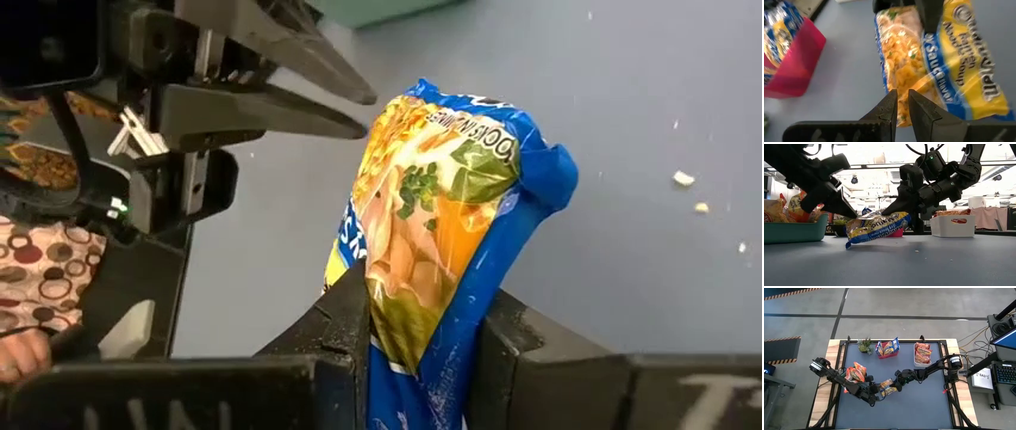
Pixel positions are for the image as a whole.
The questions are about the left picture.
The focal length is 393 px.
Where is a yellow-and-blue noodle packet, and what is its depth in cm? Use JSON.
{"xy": [435, 249], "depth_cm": 7.6}
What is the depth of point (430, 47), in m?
0.257
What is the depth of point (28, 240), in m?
2.072
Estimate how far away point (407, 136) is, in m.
0.098
